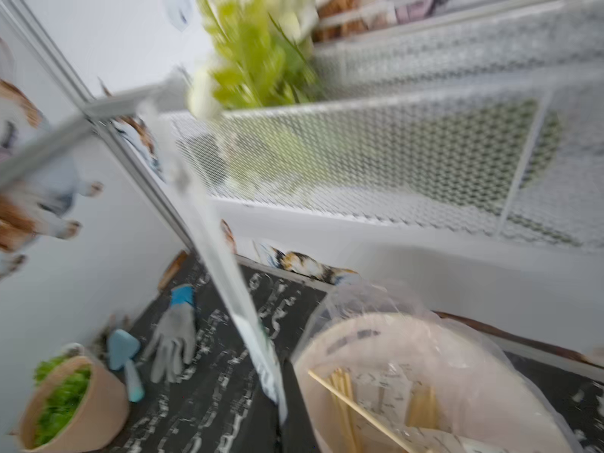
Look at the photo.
With the gripper as reference, the packaging @ (372, 332) sits to the right.
The packaging @ (372, 332) sits 250 mm from the camera.
